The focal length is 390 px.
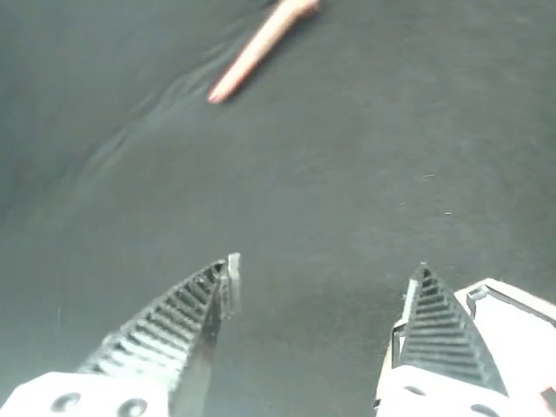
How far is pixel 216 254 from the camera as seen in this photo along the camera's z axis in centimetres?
24.8

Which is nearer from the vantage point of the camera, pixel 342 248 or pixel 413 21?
pixel 413 21

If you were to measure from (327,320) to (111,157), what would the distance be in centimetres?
16.9

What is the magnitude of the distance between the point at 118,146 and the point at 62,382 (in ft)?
0.571

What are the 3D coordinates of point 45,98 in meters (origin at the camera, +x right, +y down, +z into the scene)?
(-0.126, -0.059, 0.222)

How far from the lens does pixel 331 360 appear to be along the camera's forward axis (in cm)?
27.4

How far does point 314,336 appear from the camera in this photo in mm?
267

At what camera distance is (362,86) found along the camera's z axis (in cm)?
20.7

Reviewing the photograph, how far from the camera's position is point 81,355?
11.26 inches

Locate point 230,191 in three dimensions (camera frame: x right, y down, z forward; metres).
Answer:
(-0.024, -0.007, 0.232)

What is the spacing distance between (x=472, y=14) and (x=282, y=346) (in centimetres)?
22.4

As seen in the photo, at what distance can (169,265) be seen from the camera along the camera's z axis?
253mm

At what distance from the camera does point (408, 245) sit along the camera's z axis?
0.238 meters

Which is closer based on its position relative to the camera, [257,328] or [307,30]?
[307,30]

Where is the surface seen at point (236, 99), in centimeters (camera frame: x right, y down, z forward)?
(-1.8, -5.6, 21.3)

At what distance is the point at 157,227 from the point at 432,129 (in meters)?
0.169

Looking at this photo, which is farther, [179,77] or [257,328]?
[257,328]

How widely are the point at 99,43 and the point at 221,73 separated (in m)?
0.066

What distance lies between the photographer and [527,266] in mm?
239

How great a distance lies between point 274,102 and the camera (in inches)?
8.36

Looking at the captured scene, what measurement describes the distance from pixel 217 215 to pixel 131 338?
151 mm
